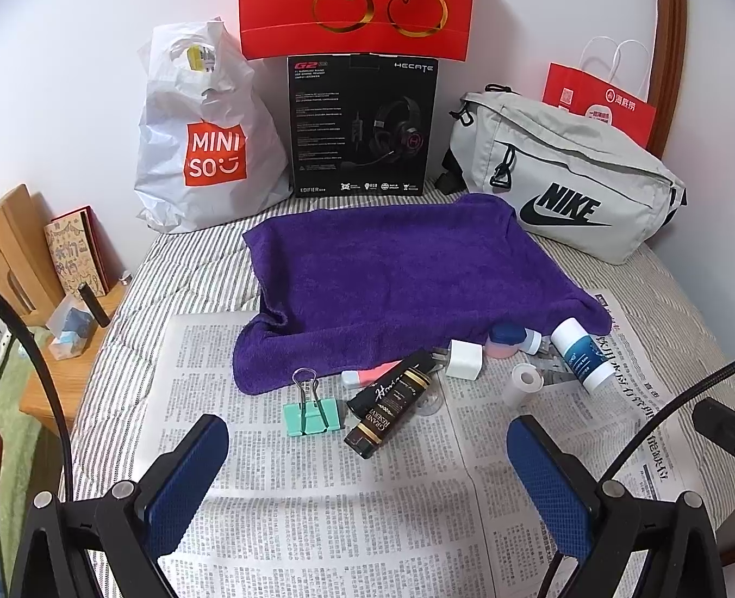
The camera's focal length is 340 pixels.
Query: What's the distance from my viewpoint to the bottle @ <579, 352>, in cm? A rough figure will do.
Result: 27
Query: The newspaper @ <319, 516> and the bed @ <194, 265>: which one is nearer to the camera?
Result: newspaper
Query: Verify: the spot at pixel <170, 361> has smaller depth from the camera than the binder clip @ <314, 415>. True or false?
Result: false
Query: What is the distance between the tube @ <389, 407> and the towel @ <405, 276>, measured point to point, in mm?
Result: 175
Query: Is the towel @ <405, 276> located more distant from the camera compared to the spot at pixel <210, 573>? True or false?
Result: true
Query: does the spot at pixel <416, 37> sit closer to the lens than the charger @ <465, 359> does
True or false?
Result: false
